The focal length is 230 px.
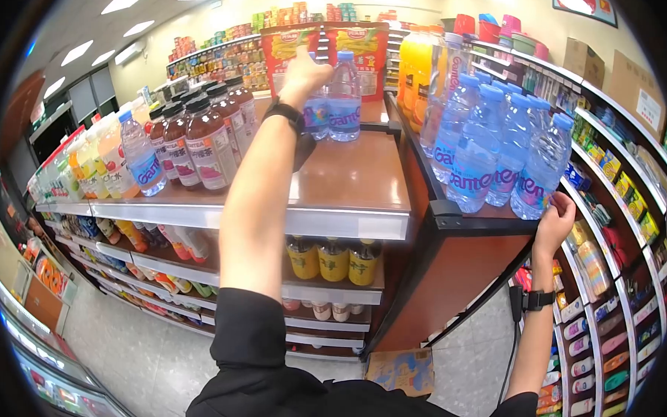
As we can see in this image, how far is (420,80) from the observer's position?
0.43m

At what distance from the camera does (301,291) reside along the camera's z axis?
1.743 feet

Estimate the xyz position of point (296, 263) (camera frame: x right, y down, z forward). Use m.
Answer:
(-0.081, 0.121, 0.491)

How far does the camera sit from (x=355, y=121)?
447 mm

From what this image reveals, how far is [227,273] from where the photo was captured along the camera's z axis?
0.21 metres

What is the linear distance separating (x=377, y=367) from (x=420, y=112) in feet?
3.41

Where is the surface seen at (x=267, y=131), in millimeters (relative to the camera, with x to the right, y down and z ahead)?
(-83, -98, 268)

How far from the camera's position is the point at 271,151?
0.26 meters

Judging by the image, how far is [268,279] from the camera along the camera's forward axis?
220 mm

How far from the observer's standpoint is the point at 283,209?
10.55 inches

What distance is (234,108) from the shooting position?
1.210ft

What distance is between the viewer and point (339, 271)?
494 mm

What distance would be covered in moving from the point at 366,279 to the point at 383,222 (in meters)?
0.22

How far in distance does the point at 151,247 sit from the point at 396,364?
3.822 ft

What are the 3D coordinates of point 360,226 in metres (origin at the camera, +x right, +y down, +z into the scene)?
(0.039, 0.026, 0.333)
